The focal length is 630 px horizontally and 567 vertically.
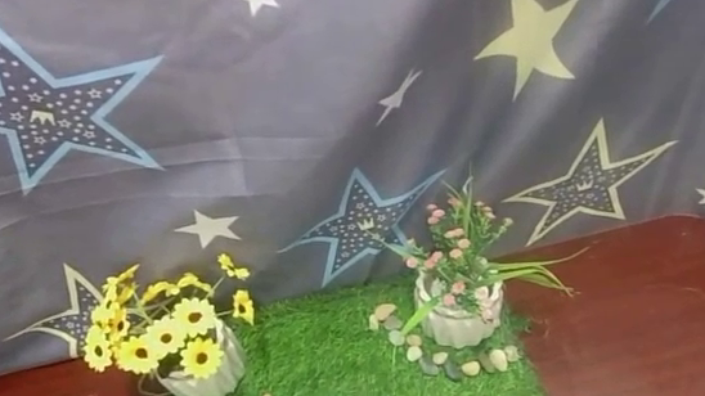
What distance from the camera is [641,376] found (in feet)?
2.063

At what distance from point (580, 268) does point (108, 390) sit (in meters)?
0.562

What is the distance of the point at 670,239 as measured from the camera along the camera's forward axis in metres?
0.747

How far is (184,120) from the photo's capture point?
1.709 feet

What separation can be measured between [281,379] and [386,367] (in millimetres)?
113

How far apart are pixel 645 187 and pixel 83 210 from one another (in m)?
0.604

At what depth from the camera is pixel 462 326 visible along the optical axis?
0.633 metres

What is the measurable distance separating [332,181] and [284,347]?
0.753 ft

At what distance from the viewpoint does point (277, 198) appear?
0.571 m

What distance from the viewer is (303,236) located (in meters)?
0.642

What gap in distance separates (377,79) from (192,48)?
0.460ft

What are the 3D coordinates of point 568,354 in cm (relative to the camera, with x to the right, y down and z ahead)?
(22.7, 18.3, 65.8)

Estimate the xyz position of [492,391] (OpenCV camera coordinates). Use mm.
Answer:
(141, 218, 630)

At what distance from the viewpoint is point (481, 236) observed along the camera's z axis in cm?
62.3

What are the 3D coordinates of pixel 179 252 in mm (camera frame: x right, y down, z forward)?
(-171, 60, 616)

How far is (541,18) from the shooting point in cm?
53.2

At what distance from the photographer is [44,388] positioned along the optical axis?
2.338 ft
